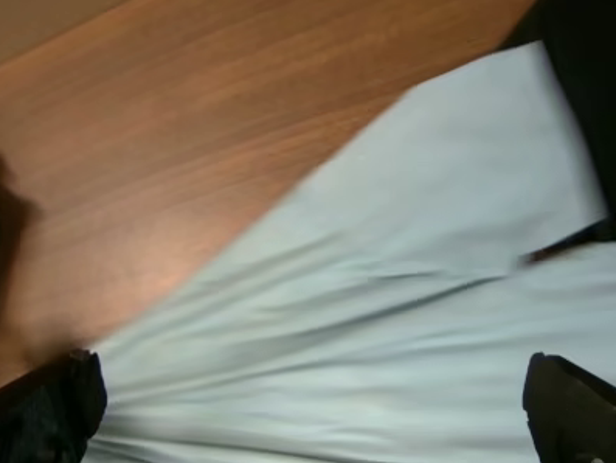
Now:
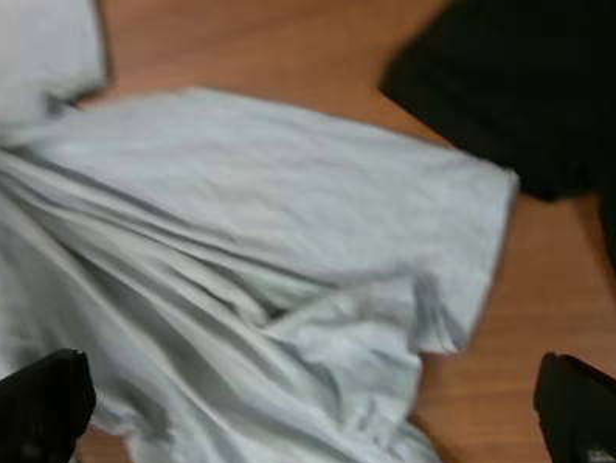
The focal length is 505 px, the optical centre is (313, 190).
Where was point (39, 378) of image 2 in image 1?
on the gripper
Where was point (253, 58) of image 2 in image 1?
[311, 139]
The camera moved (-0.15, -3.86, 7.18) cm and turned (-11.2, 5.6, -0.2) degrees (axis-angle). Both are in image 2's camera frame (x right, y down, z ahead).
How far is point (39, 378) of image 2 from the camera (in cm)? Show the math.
Match in image 1: it moves with the camera, so can't triangulate
Estimated depth ≈ 7.7 cm
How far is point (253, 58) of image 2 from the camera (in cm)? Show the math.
Match in image 1: (311, 139)
Lens distortion: small
Corrected for the turn = (311, 139) rotated by (11.2, -5.6, 0.2) degrees = (261, 35)
Disparity in y = 35 - 58 = -23 px
Pixels from centre = 35 - 190 = -155 px
Depth = (focal length * move down - pixels from centre * move ahead) / disparity = (505 * (-3.86) - (-155) * 7.18) / (-23) = (-1949.3 - (-1112.9)) / (-23) = -836.4 / (-23) = 36.4 cm
